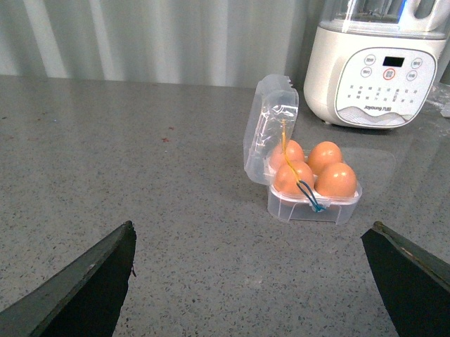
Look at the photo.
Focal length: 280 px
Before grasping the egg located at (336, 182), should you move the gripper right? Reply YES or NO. YES
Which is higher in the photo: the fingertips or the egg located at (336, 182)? The egg located at (336, 182)
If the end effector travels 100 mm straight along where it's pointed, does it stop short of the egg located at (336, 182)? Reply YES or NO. YES
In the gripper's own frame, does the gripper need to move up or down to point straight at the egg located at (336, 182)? Down
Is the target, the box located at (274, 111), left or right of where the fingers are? Right
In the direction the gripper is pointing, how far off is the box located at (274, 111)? 16.0 cm
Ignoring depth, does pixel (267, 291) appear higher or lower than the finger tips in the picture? Lower
